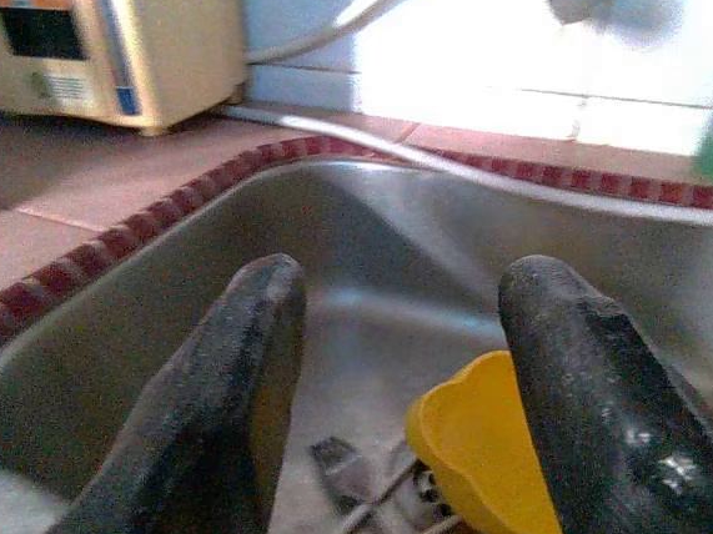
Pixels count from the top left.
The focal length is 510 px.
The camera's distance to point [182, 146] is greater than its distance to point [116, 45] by 0.053 m.
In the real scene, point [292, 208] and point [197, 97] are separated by 0.115 m, point to point.
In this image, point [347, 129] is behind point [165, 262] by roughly 0.098 m.
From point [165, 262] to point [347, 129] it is 0.183 m.
